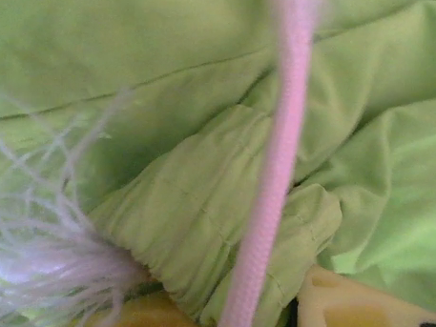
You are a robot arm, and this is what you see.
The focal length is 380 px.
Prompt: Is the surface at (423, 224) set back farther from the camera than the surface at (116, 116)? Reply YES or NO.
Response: YES

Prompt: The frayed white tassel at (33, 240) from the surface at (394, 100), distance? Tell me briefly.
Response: About 10.3 centimeters.

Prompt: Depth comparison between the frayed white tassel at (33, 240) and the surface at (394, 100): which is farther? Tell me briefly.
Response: The surface at (394, 100).

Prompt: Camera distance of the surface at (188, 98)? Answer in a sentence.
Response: I'd estimate 9.0 centimeters.

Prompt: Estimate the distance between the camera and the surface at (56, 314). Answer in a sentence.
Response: It's 8.8 centimeters away.

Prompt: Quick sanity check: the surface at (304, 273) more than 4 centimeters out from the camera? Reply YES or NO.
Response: YES

